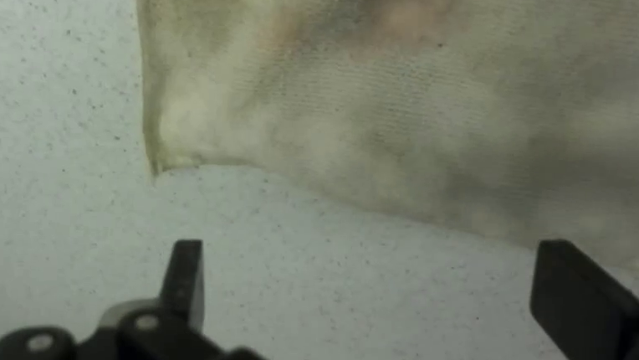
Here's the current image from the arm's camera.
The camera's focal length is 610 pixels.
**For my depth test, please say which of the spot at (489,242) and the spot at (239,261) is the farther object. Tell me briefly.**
Farther: the spot at (239,261)

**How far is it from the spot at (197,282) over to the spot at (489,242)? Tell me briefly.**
Just about 6.7 inches.

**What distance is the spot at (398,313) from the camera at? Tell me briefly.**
About 12.5 inches.

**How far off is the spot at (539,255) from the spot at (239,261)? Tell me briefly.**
approx 7.3 inches

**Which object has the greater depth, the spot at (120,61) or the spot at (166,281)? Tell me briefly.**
It would be the spot at (120,61).

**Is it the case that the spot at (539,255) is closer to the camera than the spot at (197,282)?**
Nope

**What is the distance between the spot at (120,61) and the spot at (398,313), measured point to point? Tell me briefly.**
My estimate is 7.2 inches.

